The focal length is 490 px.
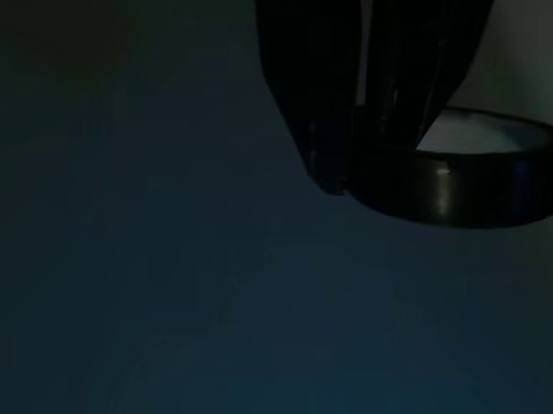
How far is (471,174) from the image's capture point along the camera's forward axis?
0.255 ft

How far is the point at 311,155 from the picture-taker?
9.1 centimetres

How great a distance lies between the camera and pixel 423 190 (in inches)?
3.20

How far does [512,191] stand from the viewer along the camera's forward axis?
0.08m

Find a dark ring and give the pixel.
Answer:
(469, 172)
